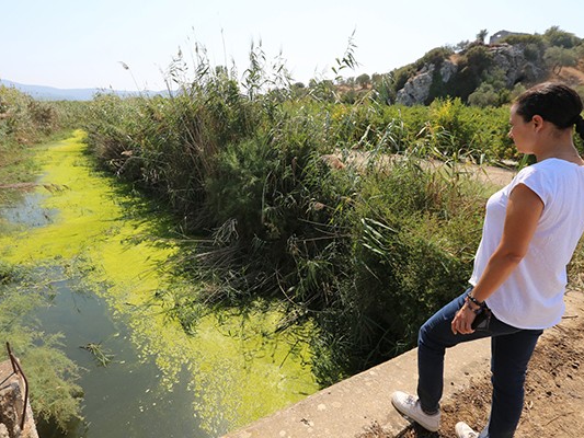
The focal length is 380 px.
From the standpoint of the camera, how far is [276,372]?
266 centimetres

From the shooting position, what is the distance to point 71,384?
2.29 metres

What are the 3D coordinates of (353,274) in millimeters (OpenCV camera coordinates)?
(454, 420, 2922)

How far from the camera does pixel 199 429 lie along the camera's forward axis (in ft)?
7.29

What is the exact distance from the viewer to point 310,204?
3348 millimetres

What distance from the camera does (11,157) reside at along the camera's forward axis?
7.42 metres

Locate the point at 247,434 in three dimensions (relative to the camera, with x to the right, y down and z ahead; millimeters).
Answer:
(-178, 831, 1444)

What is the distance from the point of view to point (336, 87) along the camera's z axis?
14.2ft

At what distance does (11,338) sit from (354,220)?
2.43m

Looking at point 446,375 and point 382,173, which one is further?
point 382,173

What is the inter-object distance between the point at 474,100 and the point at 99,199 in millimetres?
27336

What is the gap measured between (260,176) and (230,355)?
1.71 metres

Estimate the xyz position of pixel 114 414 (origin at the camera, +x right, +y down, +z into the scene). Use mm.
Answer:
(-1115, 1225, 2256)

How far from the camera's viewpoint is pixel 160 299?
343cm

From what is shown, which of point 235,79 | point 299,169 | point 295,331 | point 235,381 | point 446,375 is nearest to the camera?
point 446,375

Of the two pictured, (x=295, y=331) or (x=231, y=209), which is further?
(x=231, y=209)

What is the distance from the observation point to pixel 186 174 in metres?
5.08

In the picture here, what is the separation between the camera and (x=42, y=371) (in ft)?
6.98

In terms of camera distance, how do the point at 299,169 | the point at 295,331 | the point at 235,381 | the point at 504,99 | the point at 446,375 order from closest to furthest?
the point at 446,375 → the point at 235,381 → the point at 295,331 → the point at 299,169 → the point at 504,99

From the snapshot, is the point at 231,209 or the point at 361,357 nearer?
the point at 361,357

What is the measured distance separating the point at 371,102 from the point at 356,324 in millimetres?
2176

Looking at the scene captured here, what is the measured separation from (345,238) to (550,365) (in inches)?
59.2

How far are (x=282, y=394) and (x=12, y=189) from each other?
5.62 meters
